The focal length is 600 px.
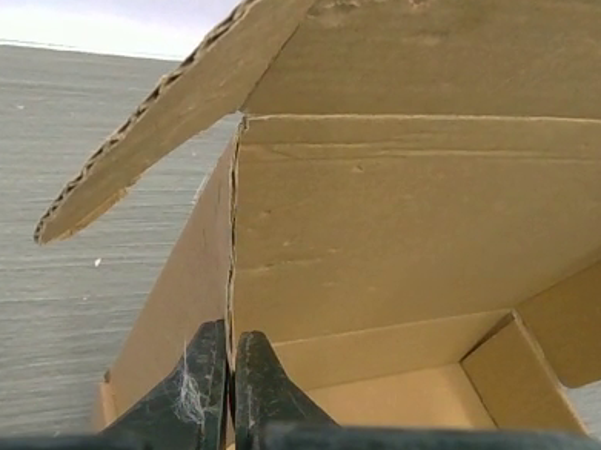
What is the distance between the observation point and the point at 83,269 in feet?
1.185

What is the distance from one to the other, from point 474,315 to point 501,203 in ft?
0.501

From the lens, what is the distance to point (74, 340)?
0.330 meters

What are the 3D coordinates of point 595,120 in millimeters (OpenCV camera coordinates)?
(83, -29, 182)

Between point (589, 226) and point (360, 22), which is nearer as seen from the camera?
point (360, 22)

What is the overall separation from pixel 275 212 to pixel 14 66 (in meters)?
0.362

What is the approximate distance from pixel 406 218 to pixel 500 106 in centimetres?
5.7

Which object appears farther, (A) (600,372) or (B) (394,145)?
(A) (600,372)

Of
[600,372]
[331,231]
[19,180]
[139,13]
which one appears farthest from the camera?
[139,13]

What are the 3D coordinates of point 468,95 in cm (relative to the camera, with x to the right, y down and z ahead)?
(4.0, -3.1, 15.3)

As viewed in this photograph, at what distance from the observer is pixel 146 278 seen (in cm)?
37.3

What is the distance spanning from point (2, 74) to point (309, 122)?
0.382 metres

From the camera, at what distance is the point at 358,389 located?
375 millimetres

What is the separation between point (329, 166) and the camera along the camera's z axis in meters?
0.165

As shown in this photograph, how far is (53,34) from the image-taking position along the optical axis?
48.4 cm

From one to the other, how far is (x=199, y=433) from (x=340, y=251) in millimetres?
142

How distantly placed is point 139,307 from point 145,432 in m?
0.290

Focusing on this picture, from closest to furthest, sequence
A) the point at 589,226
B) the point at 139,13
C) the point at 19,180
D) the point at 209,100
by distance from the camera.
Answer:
the point at 209,100
the point at 589,226
the point at 19,180
the point at 139,13

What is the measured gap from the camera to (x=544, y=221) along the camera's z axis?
247 mm

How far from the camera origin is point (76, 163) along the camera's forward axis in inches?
16.22

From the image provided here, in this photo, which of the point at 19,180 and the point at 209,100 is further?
the point at 19,180

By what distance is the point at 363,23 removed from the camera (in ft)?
0.385

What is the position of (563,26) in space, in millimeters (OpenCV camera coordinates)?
(55, -42, 137)
